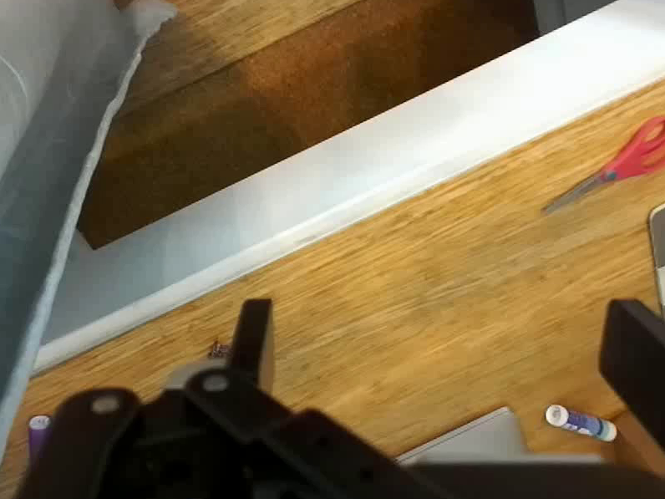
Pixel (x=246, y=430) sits 10 cm from the camera.
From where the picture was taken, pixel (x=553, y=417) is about 69 cm away.
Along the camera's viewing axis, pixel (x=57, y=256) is 25 cm out.
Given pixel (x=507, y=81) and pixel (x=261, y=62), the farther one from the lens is pixel (x=261, y=62).
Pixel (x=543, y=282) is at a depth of 59 cm.
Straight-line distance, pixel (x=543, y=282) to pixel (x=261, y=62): 80 cm.
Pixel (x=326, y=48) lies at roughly 121 cm from the camera.
